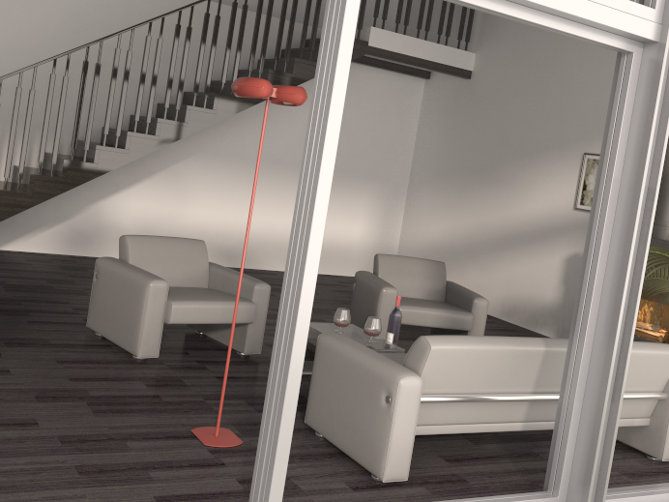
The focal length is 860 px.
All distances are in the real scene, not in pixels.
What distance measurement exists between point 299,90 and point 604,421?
6.95ft

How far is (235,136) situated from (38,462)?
6644 millimetres

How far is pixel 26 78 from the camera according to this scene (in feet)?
29.1

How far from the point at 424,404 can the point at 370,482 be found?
0.44 m

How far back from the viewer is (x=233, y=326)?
4.32 m

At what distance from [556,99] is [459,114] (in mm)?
1684

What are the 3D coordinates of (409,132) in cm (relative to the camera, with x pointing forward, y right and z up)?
(1115, 98, 156)

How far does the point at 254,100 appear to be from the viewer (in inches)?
355

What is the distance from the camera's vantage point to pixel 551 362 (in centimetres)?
444

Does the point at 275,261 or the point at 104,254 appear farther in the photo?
the point at 275,261

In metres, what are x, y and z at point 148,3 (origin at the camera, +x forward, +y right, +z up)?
(9.30, -2.02, 2.69)

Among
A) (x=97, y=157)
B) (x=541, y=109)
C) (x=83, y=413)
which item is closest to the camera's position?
(x=83, y=413)

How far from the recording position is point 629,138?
152 inches

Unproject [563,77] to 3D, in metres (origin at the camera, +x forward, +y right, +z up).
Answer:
(8.89, 2.43, 1.83)

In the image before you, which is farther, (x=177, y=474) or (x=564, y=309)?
(x=564, y=309)

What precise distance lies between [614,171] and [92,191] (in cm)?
676

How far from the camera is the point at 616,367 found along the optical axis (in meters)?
3.95

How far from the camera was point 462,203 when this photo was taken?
10.2 meters

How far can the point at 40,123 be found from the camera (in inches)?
354

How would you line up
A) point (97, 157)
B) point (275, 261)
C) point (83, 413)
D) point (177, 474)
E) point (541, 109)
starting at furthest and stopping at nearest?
point (275, 261) > point (541, 109) > point (97, 157) > point (83, 413) > point (177, 474)

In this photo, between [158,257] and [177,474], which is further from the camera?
[158,257]

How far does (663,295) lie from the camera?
674cm

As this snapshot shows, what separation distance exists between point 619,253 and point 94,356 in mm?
3346
